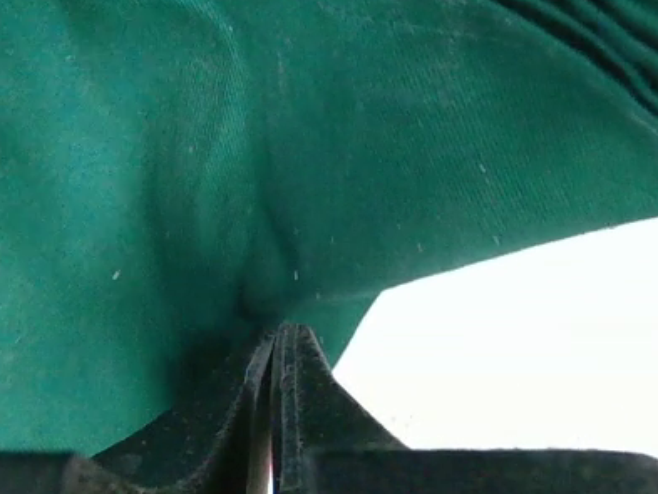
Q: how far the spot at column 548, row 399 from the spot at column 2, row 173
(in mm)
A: 160
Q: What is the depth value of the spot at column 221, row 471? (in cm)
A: 6.8
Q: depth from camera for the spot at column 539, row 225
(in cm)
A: 16.3
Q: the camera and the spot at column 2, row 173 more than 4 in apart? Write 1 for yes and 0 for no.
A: 1
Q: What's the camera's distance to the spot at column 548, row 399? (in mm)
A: 195
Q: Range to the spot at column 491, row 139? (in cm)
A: 15.6
